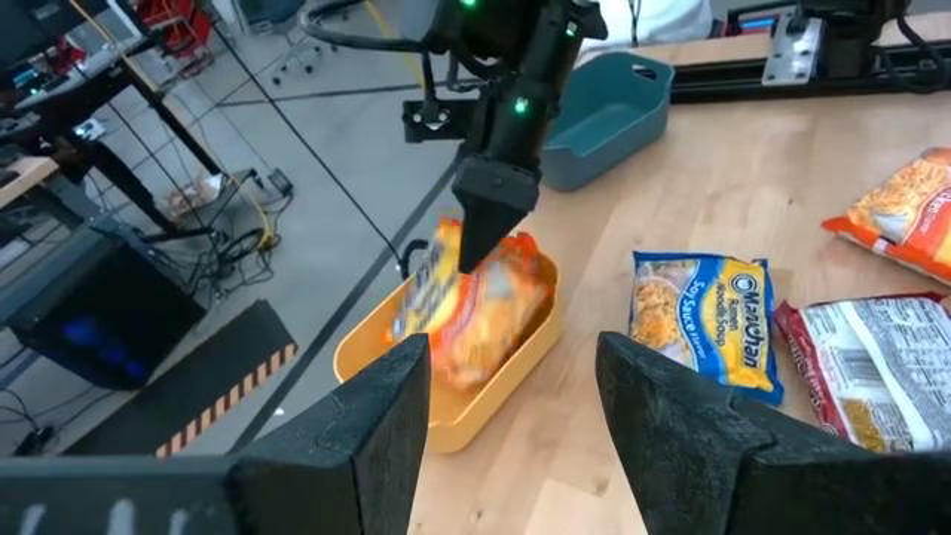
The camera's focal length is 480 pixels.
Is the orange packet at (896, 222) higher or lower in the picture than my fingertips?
Higher.

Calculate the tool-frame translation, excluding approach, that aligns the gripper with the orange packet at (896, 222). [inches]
Right 13.1in, then down 1.6in.

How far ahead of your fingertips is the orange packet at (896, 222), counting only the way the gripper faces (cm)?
28.7cm.

